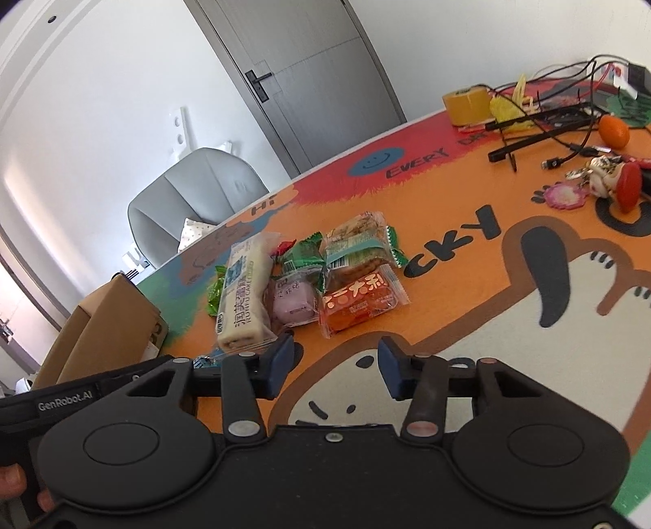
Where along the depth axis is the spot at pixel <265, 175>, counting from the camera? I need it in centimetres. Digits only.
192.9
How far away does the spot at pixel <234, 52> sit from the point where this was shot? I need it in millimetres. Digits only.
1448
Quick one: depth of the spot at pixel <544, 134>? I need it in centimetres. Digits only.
27.8
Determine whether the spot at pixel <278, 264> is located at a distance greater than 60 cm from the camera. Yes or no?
no
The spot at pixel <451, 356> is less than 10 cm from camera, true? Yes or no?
no
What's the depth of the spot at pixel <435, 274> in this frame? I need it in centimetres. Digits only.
22.6
